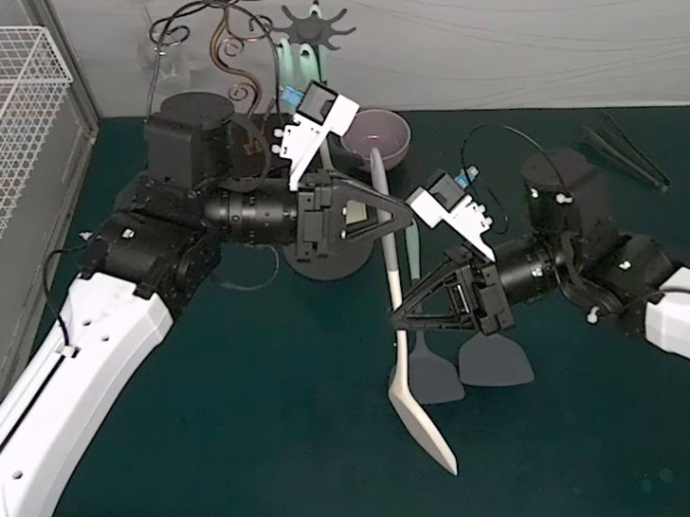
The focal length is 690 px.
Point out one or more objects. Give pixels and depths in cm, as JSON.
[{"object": "clear wine glass", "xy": [166, 63], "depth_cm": 100.2}, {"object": "grey utensil rack stand", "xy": [313, 27], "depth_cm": 76.6}, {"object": "black tongs", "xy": [645, 169], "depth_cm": 115.9}, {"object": "bronze swirl mug tree", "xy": [243, 49], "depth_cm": 101.7}]
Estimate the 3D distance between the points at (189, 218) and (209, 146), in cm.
6.1
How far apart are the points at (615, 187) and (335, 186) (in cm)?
73.2
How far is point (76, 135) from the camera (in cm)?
123.2
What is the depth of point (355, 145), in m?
1.141
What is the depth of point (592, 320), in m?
0.583
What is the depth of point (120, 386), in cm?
48.2
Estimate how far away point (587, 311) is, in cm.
59.1
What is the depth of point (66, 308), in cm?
48.1
